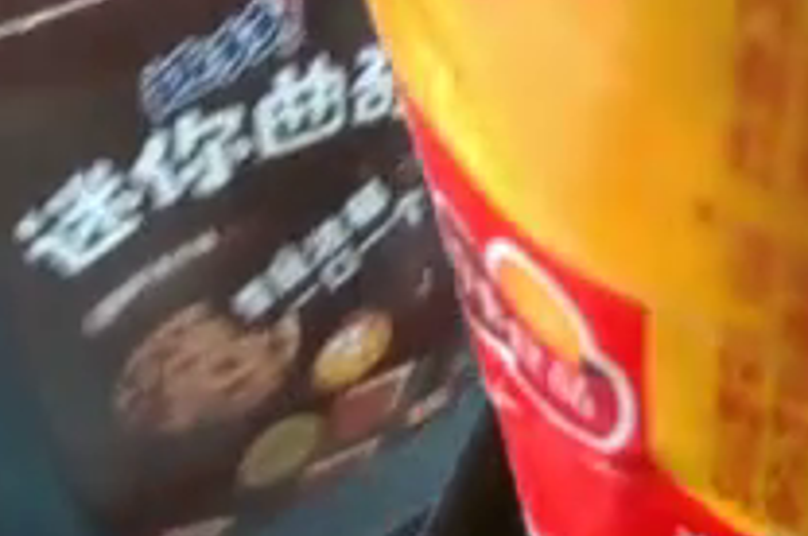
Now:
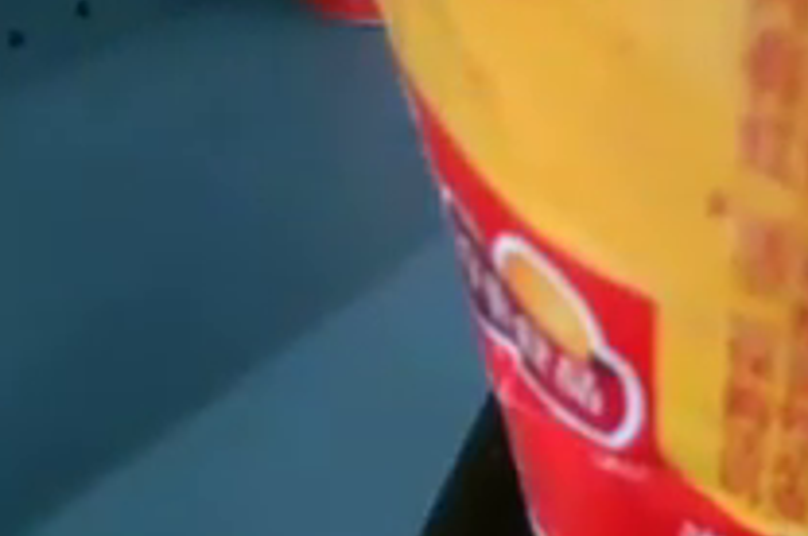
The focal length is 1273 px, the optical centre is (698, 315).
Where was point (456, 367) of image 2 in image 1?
hidden
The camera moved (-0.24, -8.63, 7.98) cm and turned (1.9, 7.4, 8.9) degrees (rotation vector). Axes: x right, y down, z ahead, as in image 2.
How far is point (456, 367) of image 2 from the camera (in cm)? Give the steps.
Match in image 1: hidden, so can't triangulate
Depth by eye ≈ 33.7 cm
